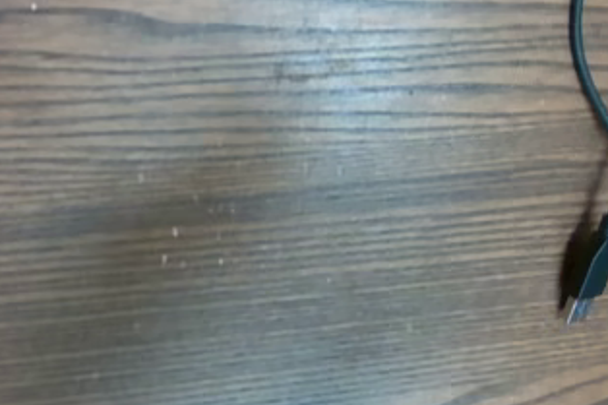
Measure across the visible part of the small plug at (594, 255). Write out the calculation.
Real size ≈ 4.9 cm
Edges: (575, 323), (607, 215)
Apparent size = √((607 - 575)² + (323 - 215)²) = 113 px
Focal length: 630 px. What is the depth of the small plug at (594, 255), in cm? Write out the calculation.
Depth = focal length · real size / apparent size = 630 · 4.9 / 113 = 27.3 cm
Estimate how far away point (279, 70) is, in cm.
22.9
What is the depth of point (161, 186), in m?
0.228
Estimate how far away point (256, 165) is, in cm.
23.3
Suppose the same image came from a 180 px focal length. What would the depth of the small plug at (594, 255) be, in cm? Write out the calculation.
Depth = focal length · real size / apparent size = 180 · 4.9 / 113 = 7.8 cm
